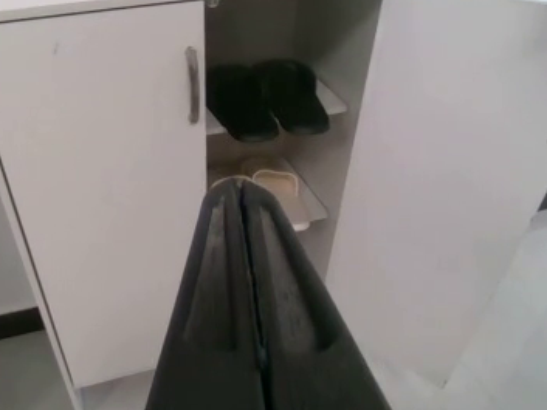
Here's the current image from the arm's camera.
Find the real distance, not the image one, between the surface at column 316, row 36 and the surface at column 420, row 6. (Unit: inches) 8.7 in
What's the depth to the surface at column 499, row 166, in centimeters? 64.9 cm
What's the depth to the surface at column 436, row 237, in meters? 0.741 m
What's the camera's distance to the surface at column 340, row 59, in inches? 29.8 in
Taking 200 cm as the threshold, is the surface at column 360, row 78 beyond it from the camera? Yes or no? no
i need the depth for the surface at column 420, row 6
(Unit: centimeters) 61.7 cm
